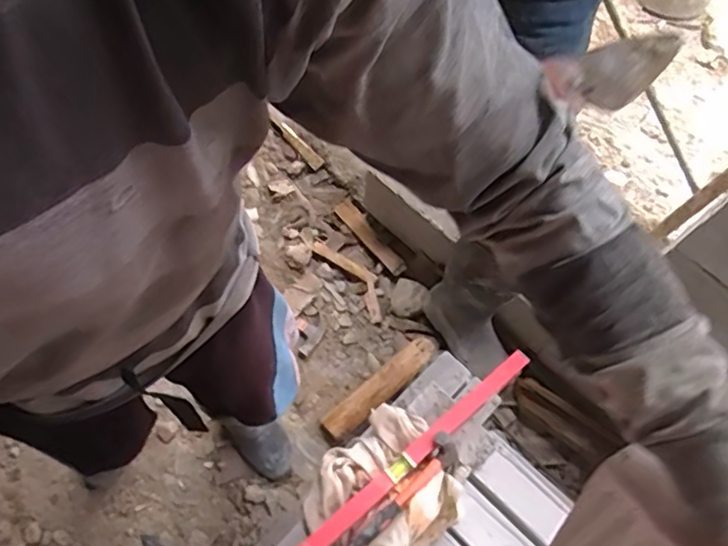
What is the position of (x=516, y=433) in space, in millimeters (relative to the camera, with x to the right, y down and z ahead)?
(374, 393, 1425)

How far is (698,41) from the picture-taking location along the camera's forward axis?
6.835ft

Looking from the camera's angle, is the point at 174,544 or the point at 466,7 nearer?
the point at 466,7

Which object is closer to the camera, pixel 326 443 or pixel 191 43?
pixel 191 43

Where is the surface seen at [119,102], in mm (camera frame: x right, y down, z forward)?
(-85, -59, 203)

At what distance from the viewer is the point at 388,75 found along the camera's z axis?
0.260m

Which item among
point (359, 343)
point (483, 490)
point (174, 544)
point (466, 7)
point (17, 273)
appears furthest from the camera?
point (359, 343)

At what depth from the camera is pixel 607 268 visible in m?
0.336

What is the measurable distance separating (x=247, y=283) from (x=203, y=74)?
394mm

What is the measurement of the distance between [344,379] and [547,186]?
116.7cm

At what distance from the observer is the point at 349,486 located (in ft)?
3.042

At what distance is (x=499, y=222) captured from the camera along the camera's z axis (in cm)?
37.1

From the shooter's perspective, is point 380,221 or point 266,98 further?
point 380,221

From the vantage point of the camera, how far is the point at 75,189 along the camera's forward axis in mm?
219

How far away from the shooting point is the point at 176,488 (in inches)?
51.72

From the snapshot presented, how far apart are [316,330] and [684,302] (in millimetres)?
1179

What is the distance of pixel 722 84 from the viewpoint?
2.034 metres

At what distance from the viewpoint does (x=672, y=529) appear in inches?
14.26

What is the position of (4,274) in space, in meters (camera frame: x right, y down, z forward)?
(-0.139, 0.001, 0.225)

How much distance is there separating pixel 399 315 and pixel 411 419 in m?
0.539

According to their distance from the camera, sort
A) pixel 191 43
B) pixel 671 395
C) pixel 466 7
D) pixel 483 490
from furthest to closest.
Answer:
1. pixel 483 490
2. pixel 671 395
3. pixel 466 7
4. pixel 191 43

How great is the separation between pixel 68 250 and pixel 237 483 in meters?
1.211

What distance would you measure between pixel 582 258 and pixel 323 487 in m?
0.702
